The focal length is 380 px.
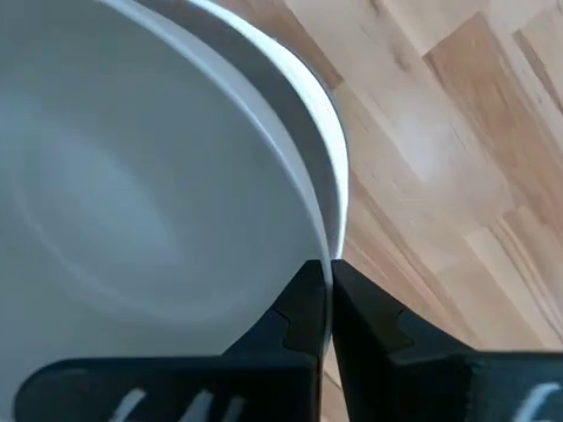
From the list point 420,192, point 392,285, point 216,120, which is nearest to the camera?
point 216,120

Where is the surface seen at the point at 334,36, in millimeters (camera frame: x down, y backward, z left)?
(-109, -236, -34)

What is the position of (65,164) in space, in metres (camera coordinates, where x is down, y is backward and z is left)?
(-0.016, -0.134, 0.076)

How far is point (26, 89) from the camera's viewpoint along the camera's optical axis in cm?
12.2

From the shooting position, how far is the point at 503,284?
0.899 ft

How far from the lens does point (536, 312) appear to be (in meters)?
0.276

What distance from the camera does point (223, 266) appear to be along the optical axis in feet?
0.443

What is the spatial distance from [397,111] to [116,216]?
184mm

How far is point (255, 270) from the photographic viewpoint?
12.9cm

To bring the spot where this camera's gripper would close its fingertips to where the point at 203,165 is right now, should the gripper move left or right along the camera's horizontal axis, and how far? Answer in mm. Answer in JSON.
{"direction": "left", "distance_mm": 38}

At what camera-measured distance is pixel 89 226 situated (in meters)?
0.141

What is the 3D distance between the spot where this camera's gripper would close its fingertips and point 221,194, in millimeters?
43

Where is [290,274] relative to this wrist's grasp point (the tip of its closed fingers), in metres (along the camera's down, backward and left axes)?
(0.002, -0.012, 0.010)

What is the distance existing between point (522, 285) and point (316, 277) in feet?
0.814

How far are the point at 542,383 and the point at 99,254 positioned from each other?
14.4 centimetres

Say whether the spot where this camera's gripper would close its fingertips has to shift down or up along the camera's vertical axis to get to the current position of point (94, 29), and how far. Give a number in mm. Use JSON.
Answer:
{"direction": "up", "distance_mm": 69}

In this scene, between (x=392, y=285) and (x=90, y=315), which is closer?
(x=90, y=315)

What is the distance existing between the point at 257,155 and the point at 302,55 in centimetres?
16.1

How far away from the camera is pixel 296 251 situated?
11.5 centimetres

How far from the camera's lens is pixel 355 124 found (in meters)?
0.255

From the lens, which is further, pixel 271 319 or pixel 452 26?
pixel 452 26

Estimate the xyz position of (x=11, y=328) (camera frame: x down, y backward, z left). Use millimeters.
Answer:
(44, -144, 102)

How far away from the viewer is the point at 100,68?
0.114 meters

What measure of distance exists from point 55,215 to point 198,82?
79 mm

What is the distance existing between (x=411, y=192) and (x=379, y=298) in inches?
7.90

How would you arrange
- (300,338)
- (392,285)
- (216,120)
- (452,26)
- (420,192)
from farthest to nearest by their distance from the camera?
(392,285)
(420,192)
(452,26)
(216,120)
(300,338)
